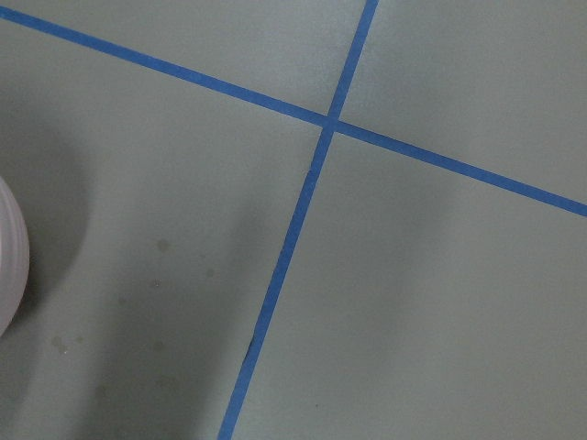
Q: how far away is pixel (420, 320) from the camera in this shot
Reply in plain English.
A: The depth is 34.5 centimeters.
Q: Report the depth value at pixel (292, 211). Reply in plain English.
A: The depth is 34.8 centimeters.
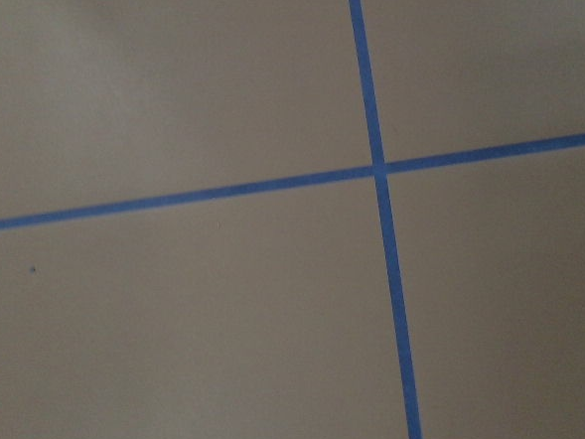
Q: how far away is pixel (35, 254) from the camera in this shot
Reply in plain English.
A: The depth is 43.1 centimeters.
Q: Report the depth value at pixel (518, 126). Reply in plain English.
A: The depth is 37.2 centimeters.
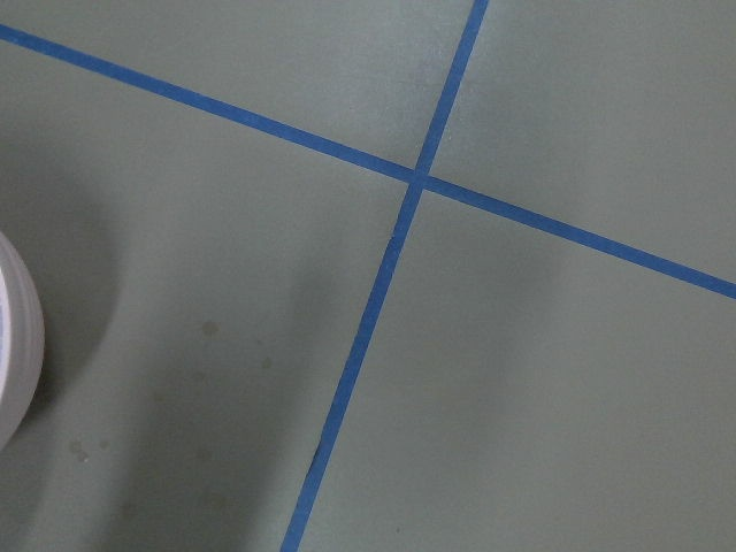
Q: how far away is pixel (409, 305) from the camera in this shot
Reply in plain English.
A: The depth is 35.3 centimeters.
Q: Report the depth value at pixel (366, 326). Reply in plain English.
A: The depth is 35.0 centimeters.
